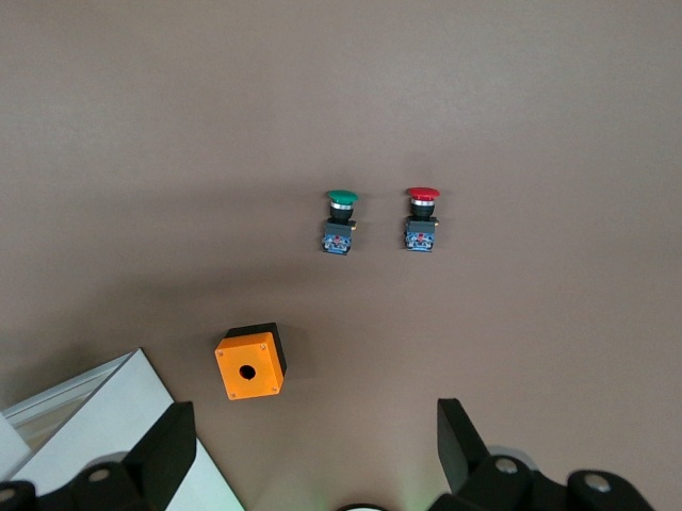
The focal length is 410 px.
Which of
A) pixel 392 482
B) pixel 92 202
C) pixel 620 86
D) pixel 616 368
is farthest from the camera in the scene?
pixel 392 482

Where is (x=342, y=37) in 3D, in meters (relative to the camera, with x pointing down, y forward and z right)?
(-0.260, 0.485, -0.001)

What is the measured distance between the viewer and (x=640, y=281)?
0.553m

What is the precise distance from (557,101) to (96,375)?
0.728m

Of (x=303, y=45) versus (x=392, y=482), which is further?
(x=392, y=482)

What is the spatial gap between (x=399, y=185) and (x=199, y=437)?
502 mm

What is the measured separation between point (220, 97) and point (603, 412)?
2.308 feet

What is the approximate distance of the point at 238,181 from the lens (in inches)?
21.24

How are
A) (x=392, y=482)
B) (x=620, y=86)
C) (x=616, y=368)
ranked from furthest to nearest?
(x=392, y=482) → (x=616, y=368) → (x=620, y=86)

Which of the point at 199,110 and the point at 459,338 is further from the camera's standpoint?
the point at 459,338

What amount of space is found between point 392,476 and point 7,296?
649 mm

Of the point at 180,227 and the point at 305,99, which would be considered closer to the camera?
the point at 305,99

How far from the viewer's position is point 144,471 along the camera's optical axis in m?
0.113

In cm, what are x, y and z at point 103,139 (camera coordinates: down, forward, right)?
(-15.3, 53.2, -31.2)

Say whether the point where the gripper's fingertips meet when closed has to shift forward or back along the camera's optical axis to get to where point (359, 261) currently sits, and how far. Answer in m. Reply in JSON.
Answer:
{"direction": "forward", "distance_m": 0.400}

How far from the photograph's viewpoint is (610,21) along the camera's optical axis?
1.536 feet

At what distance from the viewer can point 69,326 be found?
0.610 metres

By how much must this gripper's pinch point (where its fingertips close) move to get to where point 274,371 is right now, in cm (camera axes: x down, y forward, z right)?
(9.3, 38.8, -8.2)

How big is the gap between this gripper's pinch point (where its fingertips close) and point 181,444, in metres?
0.051

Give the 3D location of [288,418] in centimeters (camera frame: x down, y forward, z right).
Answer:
(25.2, 64.1, -8.6)

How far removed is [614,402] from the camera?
0.609 meters

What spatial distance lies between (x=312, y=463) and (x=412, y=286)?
1.117 ft

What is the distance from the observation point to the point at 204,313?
1.952ft

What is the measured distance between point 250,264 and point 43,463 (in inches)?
12.06

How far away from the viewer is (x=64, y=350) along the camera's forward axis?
0.622 m

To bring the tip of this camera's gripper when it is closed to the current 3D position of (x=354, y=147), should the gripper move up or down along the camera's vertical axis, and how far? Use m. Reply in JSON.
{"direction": "up", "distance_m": 0.199}

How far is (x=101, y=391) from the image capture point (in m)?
0.505
